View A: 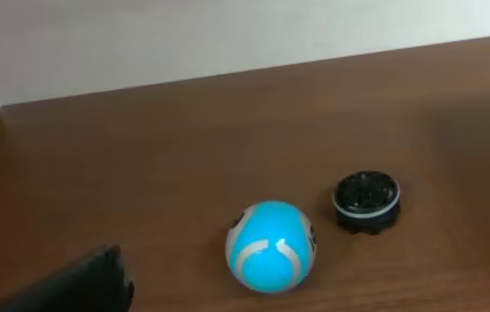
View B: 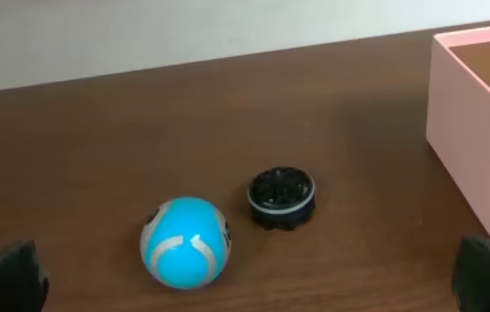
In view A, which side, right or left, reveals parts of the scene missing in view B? left
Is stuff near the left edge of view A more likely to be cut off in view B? yes
